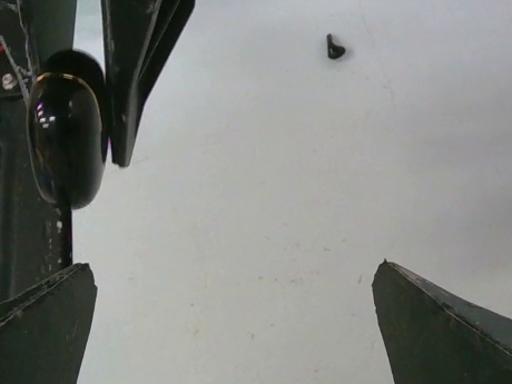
From the tips of the fingers, how far forward along the approach axis is the small black earbud near <69, 105>?
=> roughly 4.2 centimeters
Is the small black earbud near <69, 105> on the gripper's right or left side?
=> left
